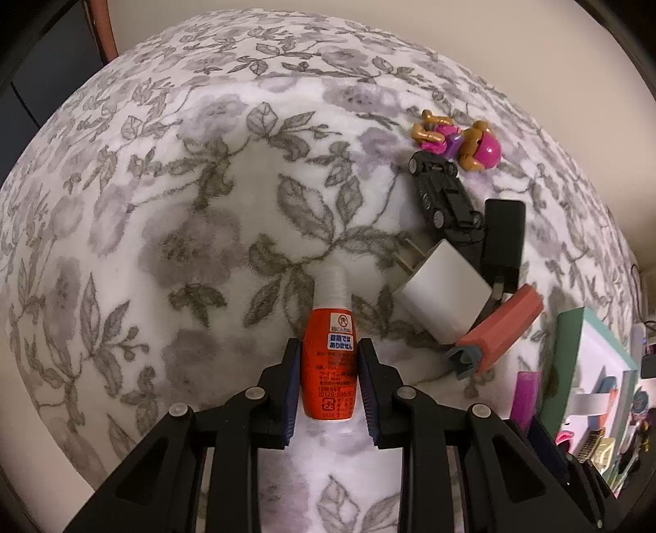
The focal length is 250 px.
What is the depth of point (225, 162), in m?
0.153
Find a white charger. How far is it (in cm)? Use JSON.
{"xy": [445, 293], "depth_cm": 11.8}
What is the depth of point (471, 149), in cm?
16.1
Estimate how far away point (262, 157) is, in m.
0.157
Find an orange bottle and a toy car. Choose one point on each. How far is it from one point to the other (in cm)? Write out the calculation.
Orange bottle: at (329, 361), depth ≈ 10.6 cm
Toy car: at (447, 208), depth ≈ 13.4 cm
Offset across the image ≈ 10.6 cm
Depth offset = 13.4 - 10.6 = 2.8 cm
Total distance = sqrt(offset across the image^2 + depth offset^2) = sqrt(10.6^2 + 2.8^2) = 11.0 cm
